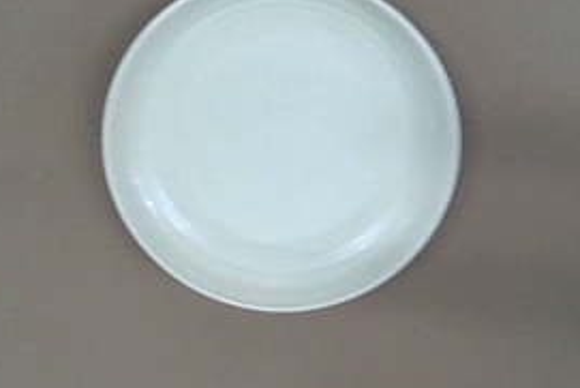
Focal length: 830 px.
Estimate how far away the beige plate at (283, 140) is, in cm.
46.1
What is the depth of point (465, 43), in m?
0.465
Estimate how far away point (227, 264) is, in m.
0.501
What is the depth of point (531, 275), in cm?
50.5
